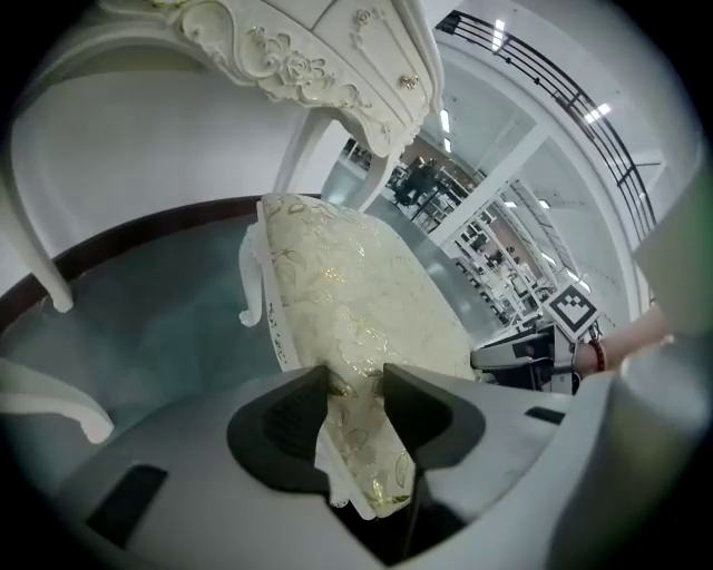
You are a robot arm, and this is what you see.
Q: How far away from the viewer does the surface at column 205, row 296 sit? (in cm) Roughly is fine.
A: 46
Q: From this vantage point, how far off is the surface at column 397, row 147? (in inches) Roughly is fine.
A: 16
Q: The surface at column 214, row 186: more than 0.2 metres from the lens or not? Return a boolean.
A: true
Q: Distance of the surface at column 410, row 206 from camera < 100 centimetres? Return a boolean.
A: false
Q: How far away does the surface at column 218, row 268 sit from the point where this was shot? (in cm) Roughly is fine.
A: 54
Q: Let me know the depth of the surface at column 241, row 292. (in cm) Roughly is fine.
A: 55
